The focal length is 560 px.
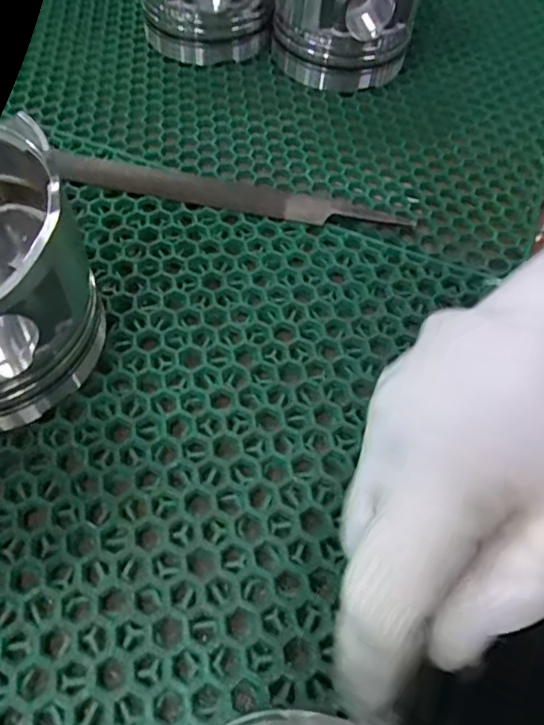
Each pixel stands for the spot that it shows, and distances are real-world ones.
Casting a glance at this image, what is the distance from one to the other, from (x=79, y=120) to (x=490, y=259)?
0.244 m

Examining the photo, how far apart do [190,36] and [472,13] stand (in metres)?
0.223

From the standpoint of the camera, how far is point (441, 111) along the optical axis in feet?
1.138

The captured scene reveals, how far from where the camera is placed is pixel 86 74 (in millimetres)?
343

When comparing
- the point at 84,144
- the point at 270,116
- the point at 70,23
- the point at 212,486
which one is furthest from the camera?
the point at 70,23

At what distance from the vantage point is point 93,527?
0.205 m

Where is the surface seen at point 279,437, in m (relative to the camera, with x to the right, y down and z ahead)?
(0.003, 0.030, 0.230)

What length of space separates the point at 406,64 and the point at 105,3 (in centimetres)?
22.1

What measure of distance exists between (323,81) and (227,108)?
0.225 feet

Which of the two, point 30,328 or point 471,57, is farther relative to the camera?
point 471,57

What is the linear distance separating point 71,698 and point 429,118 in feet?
1.133

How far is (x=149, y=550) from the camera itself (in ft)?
0.669

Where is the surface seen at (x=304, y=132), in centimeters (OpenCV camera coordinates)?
(1.9, -13.9, 32.9)

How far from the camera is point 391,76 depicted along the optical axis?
360mm

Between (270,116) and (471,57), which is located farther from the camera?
(471,57)

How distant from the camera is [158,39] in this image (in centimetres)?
35.1

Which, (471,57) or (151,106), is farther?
(471,57)

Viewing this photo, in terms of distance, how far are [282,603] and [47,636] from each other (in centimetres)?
7.9

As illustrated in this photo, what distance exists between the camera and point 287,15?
12.74 inches

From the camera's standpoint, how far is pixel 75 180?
0.935 ft

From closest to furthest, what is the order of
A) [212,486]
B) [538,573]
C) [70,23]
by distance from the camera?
[538,573] < [212,486] < [70,23]

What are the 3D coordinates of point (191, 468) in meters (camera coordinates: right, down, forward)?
(-0.031, 0.041, 0.219)

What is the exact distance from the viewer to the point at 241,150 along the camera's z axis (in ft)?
1.028
